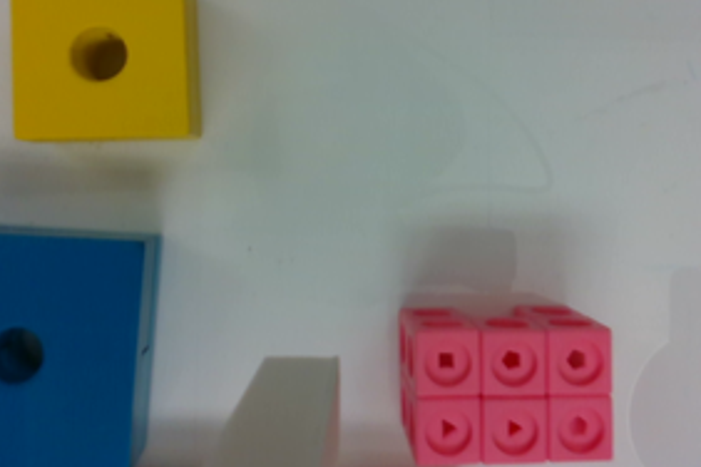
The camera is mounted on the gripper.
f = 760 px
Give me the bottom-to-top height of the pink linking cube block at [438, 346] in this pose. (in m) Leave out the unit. 0.038
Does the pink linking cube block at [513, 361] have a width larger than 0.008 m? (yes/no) yes
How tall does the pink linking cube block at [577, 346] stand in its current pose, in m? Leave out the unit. 0.039
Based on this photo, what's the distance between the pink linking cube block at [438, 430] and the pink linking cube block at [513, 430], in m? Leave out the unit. 0.023
